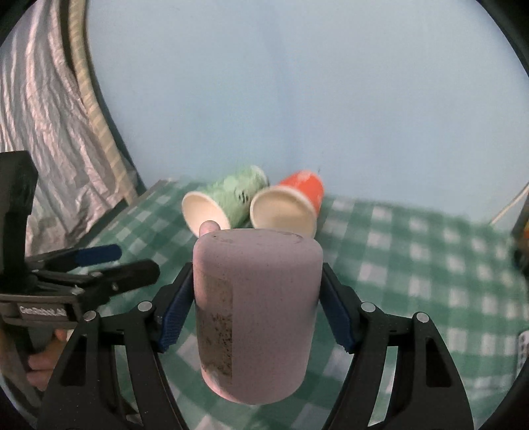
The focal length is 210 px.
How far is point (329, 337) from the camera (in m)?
0.164
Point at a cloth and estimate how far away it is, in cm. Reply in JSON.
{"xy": [406, 260], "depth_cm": 20.7}
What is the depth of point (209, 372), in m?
0.079
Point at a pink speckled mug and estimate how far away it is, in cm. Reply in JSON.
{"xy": [256, 279], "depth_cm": 7.1}
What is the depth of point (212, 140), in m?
0.373
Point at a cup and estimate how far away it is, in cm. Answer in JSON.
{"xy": [223, 202], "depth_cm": 24.7}
